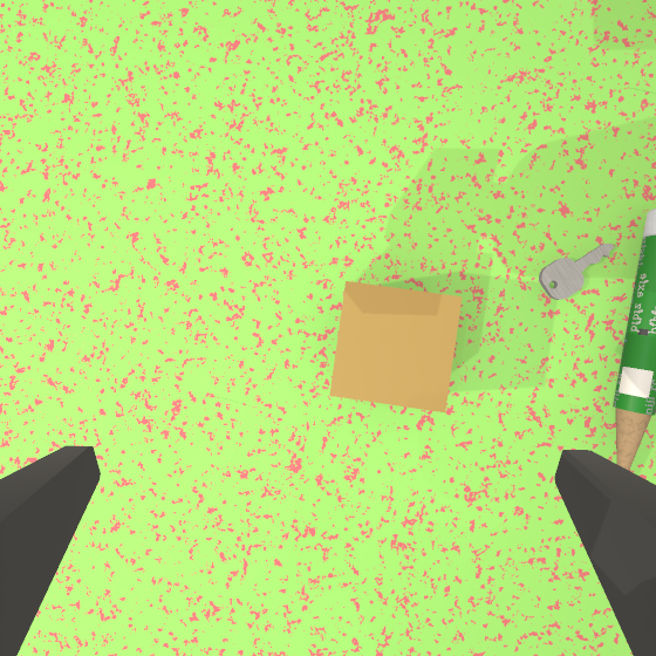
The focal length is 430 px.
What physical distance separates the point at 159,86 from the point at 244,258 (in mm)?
99

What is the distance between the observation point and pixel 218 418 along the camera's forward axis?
0.223 metres

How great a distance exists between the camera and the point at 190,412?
8.80 inches

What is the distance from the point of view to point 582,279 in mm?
211

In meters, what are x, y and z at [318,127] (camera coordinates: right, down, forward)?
(-0.005, -0.102, 0.219)

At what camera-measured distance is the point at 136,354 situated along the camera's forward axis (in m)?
0.224

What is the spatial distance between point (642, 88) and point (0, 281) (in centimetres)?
34.1

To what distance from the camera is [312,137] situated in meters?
0.219

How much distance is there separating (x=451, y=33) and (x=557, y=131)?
7.2cm

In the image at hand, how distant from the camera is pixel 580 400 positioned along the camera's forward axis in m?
0.215

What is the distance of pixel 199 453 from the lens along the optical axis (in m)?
0.223

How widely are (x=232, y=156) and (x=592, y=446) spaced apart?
0.767 ft

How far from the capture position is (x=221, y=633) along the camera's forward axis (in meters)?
0.224

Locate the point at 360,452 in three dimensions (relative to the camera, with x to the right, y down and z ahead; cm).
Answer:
(1.6, 6.4, 22.0)
